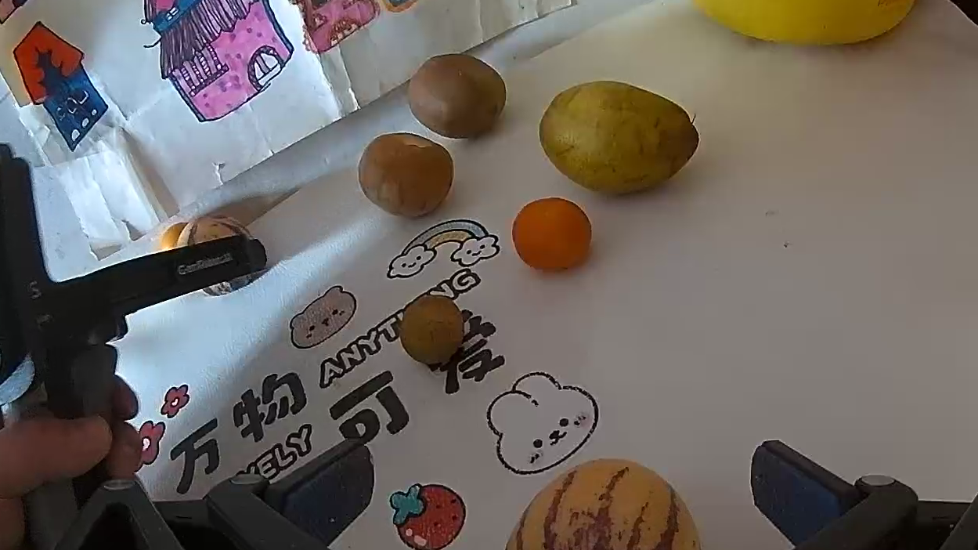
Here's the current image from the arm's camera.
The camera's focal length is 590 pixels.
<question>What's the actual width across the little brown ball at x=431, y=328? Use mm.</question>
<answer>27 mm.</answer>
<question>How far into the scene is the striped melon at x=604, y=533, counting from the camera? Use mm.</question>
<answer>133 mm.</answer>
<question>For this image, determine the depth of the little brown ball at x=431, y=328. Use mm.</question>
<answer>230 mm.</answer>
